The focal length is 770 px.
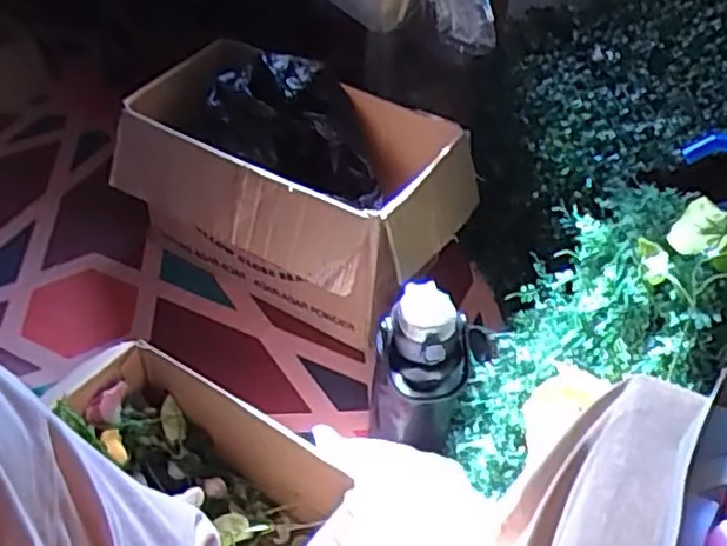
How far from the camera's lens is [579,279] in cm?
97.3

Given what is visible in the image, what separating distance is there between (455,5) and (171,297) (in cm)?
67.0

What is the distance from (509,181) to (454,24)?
267mm

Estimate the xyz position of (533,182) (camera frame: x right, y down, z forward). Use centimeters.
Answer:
(26.1, -13.8, 118.9)

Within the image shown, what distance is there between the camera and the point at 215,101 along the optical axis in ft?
4.027

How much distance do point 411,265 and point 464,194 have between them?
5.46 inches

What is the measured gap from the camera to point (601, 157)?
106.0cm

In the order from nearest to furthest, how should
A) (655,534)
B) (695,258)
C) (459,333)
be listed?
1. (655,534)
2. (695,258)
3. (459,333)

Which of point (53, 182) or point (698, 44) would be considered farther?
point (53, 182)

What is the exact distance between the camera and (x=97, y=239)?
1410 mm

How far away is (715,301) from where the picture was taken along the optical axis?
77.9cm

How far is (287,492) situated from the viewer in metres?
0.922

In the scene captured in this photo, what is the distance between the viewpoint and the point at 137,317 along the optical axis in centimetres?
132.4

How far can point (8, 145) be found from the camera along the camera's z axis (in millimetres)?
1542

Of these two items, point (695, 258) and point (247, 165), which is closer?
point (695, 258)

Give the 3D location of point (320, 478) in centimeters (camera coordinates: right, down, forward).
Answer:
(-4.7, 22.6, 85.0)

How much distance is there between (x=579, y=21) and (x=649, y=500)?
3.295ft

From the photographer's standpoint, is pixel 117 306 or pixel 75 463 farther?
pixel 117 306

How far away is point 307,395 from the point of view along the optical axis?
1.170 metres

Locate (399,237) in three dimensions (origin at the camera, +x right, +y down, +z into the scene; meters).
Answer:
(0.051, -0.051, 1.108)

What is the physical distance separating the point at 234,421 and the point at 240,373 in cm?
33.2

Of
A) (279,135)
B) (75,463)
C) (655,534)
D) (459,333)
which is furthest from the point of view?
(279,135)

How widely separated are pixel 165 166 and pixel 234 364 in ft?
1.091
